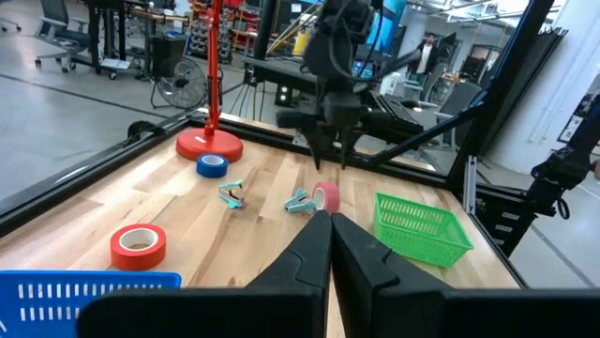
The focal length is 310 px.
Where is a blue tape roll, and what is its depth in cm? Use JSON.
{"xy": [213, 166], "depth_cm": 61.3}
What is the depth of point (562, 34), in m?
3.75
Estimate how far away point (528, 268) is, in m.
2.49
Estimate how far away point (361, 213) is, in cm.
62.8
